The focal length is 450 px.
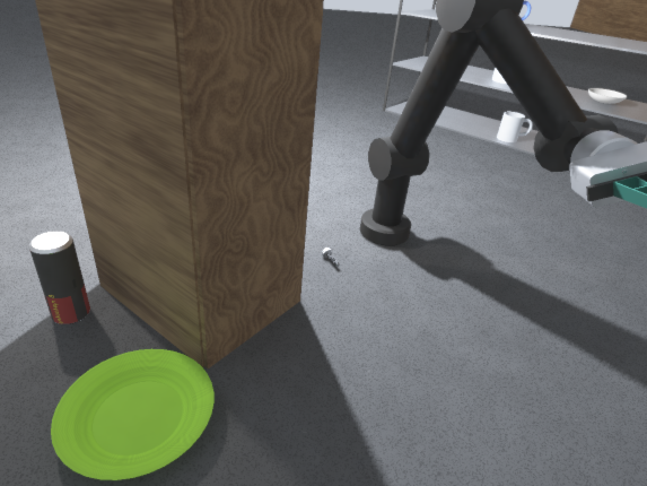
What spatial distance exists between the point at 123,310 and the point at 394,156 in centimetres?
52.3

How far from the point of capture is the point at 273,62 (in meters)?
0.489

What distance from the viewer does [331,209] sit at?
1.028 metres

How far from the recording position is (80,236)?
33.60 inches

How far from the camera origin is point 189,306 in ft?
1.883

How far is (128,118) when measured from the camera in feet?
1.605

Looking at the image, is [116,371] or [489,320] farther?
[489,320]

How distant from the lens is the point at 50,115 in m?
1.374

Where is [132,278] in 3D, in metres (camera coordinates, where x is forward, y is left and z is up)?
(0.649, 0.275, -0.051)

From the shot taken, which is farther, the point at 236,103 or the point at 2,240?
the point at 2,240

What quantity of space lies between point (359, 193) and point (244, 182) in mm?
609

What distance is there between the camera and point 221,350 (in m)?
0.628

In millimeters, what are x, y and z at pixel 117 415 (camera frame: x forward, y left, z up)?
(543, 248, -208)

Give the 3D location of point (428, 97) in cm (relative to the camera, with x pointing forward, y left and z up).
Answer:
(72.8, -16.8, 23.3)

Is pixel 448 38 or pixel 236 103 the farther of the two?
pixel 448 38

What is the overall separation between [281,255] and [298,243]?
0.038 meters

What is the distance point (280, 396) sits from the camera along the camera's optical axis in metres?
0.593

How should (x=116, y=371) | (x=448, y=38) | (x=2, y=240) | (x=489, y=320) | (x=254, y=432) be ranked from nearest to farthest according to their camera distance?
(x=254, y=432), (x=116, y=371), (x=448, y=38), (x=489, y=320), (x=2, y=240)

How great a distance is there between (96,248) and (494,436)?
61.9cm

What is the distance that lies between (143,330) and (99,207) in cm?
19.0

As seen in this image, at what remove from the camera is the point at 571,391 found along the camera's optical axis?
2.114ft

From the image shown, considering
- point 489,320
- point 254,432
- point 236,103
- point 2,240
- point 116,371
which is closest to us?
point 236,103

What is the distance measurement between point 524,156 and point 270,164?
112.6cm
